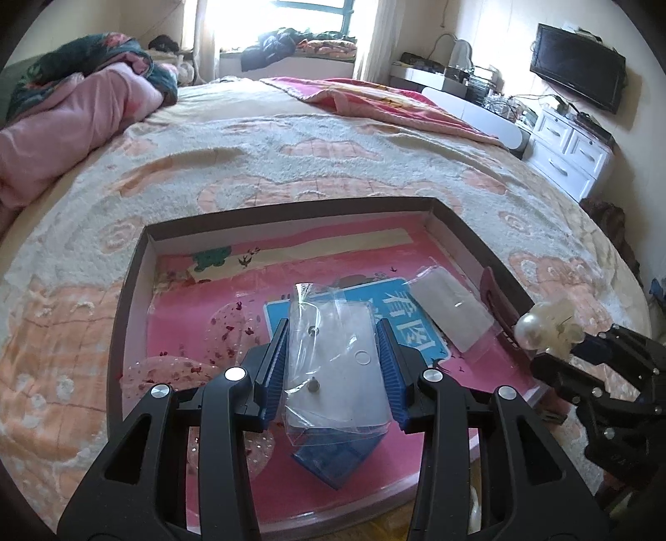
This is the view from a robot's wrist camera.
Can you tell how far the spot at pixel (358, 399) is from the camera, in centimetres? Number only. 9
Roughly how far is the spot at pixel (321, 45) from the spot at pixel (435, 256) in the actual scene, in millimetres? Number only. 2753
